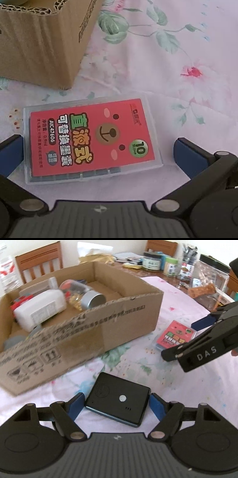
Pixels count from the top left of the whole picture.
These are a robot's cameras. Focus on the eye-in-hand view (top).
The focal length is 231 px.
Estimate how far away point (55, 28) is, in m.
0.111
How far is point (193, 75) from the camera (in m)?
0.180
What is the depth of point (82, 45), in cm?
16.8
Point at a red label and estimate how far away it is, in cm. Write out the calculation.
Position in the image: (92, 139)
Endpoints: (30, 145), (148, 130)
Apparent size = sqrt((148 - 30)^2 + (145 - 130)^2) = 119 px
True size ≈ 7.7 cm
Distance from the camera = focal length * true size / apparent size = 231 * 7.7 / 119 = 14.9 cm
